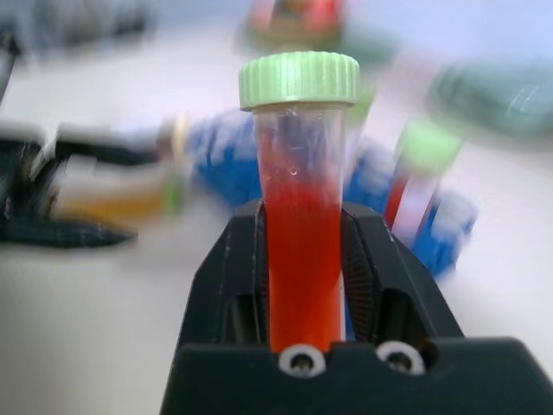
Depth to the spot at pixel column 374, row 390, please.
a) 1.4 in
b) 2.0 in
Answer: b
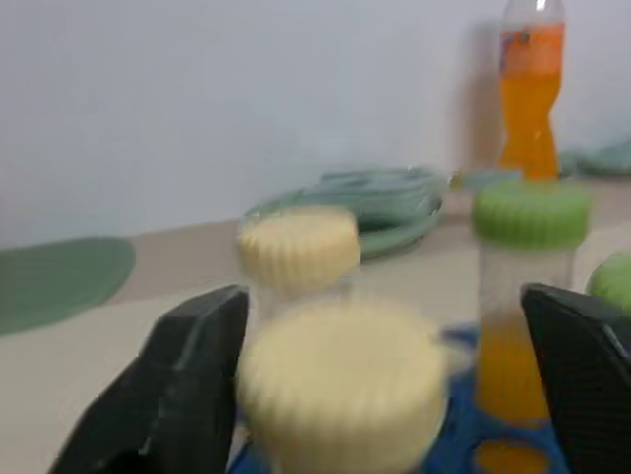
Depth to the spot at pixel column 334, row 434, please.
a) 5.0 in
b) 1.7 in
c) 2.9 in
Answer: c
